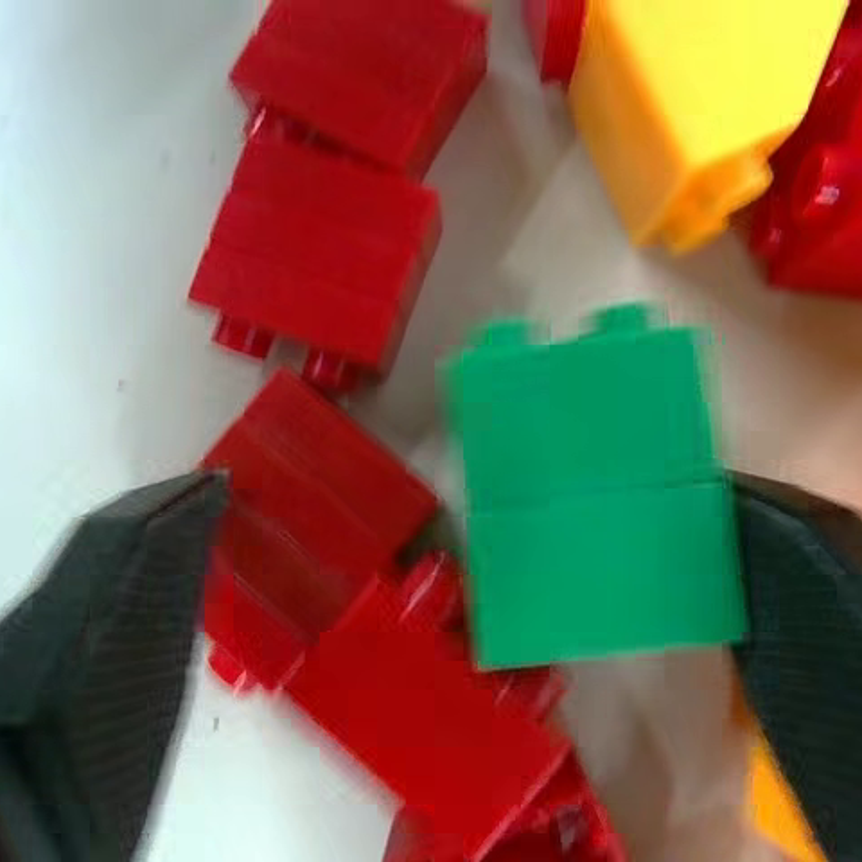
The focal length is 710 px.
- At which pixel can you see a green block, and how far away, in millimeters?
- x=595, y=489, 86 mm
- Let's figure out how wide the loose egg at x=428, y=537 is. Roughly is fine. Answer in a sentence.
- I don't see the loose egg anywhere in the frame.
